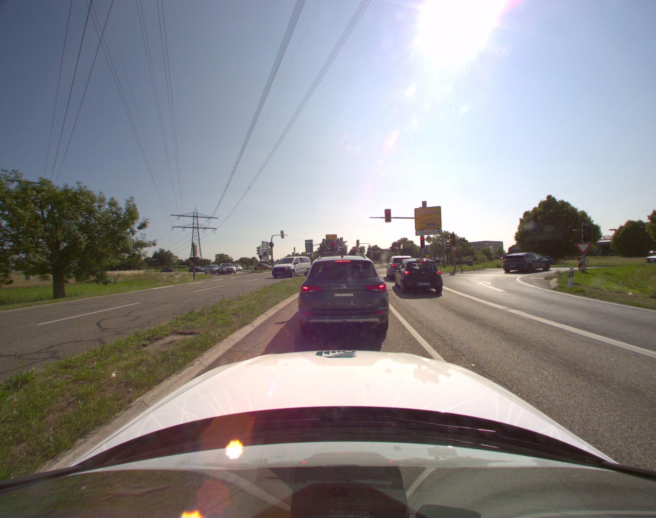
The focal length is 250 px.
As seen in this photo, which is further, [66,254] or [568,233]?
[568,233]

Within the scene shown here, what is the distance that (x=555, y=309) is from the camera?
6.94 m

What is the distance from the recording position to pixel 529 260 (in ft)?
61.8

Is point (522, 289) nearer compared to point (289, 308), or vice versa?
point (289, 308)

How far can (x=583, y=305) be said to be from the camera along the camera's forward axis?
7.39m

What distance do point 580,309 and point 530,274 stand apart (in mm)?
12718

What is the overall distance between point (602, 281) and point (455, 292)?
8.49 meters

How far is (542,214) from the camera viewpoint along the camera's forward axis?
123 feet

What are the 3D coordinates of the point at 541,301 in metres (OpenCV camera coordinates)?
(6.88, 1.43, 8.08)

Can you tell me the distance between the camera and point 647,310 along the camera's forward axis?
21.8 feet

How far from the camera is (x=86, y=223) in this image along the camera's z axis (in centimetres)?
1188

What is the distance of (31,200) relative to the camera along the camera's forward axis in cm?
1064

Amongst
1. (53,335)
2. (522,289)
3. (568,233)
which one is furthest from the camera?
(568,233)

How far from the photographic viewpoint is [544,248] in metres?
36.9

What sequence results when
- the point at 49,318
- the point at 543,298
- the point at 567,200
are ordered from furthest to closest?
the point at 567,200
the point at 543,298
the point at 49,318

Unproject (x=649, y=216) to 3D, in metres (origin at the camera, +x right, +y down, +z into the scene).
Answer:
(43.59, -5.59, 33.76)

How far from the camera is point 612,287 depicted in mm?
10795

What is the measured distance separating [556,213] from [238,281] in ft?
144

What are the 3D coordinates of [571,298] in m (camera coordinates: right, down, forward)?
(8.41, 1.43, 8.64)

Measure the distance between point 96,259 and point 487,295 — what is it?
1874 centimetres

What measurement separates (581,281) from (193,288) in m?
20.0

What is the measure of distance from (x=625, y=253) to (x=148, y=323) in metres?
108

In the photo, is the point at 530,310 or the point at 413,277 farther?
the point at 413,277
